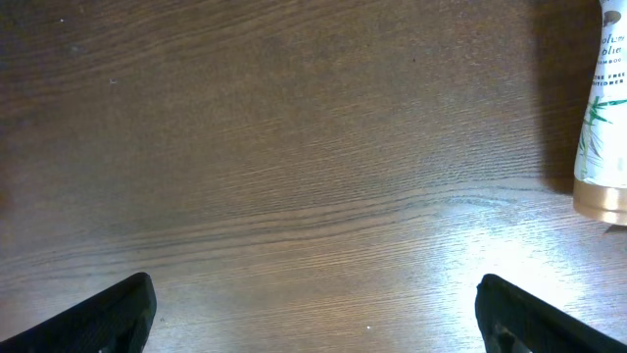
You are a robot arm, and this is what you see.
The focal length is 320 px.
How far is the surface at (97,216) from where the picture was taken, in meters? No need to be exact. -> 0.29 meters.
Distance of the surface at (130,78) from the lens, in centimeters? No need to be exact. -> 25 centimeters.
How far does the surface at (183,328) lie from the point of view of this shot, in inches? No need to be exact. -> 12 inches.
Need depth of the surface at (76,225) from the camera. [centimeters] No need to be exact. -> 29 centimeters.
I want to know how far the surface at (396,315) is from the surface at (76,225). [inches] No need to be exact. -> 12 inches.
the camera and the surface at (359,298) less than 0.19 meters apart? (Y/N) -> N.
